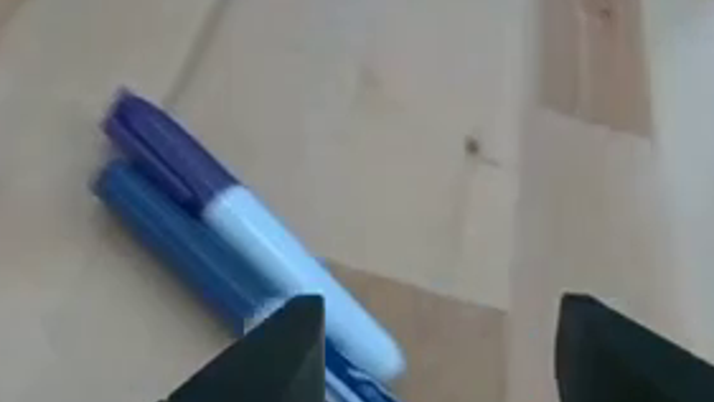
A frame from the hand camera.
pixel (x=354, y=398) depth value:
0.160m
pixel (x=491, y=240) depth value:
0.203m
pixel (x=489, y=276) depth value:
0.196m
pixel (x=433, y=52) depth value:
0.243m
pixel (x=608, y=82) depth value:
0.256m
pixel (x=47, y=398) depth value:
0.152m
